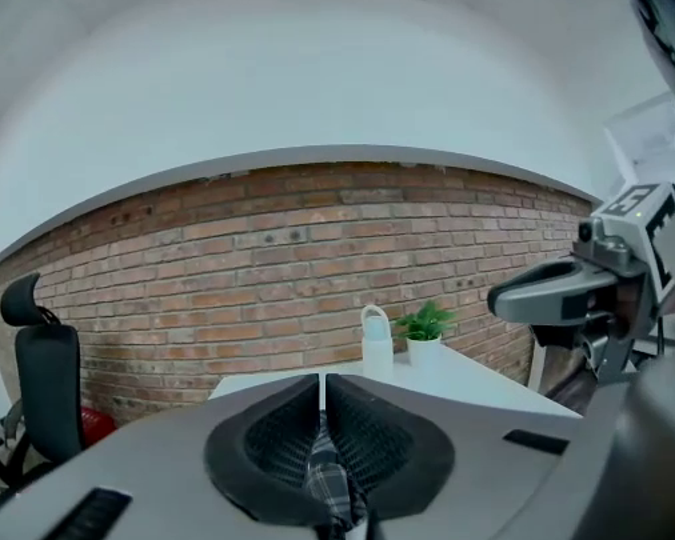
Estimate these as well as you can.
the depth at point (404, 251)? In centimeters, please. Use a full sentence.
Seen from the camera, point (404, 251) lies at a depth of 73.0 cm.

Roughly how much farther back than point (328, 267) is point (467, 191)? In centimeters, please. Use a full sentence.
From the viewpoint, point (467, 191) is farther than point (328, 267) by approximately 11.5 cm.

quick q: point (430, 270) under 100 cm from the cam?
yep

Given point (351, 207) and point (339, 147), return the one closer to the camera. Use a full sentence.
Between point (351, 207) and point (339, 147), the one that comes first in depth is point (339, 147).

